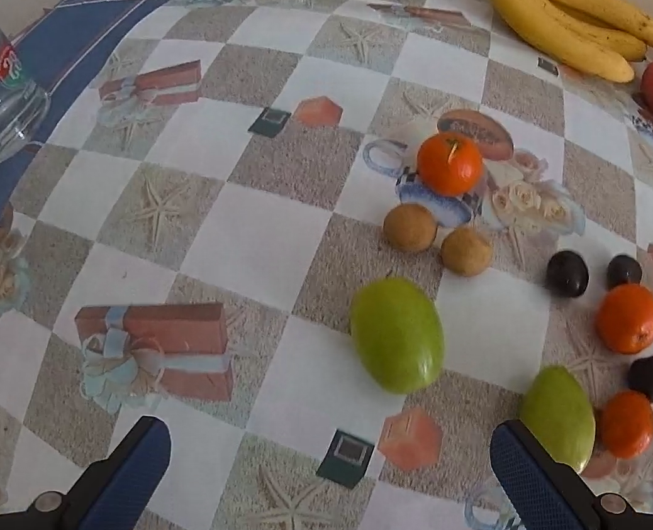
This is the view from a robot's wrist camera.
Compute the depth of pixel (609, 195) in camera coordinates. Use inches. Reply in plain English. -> In camera coordinates, pixel (609, 195) has a depth of 8.5 inches.
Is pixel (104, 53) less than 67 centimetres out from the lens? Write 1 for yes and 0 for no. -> 1
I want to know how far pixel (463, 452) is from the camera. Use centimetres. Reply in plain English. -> The camera sees pixel (463, 452) at a depth of 16.1 centimetres.
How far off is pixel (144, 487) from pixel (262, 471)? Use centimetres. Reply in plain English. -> The distance separating pixel (262, 471) and pixel (144, 487) is roughly 8.6 centimetres.
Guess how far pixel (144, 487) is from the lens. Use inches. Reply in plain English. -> The camera sees pixel (144, 487) at a depth of 3.3 inches.
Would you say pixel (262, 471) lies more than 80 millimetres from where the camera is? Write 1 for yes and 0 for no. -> 1
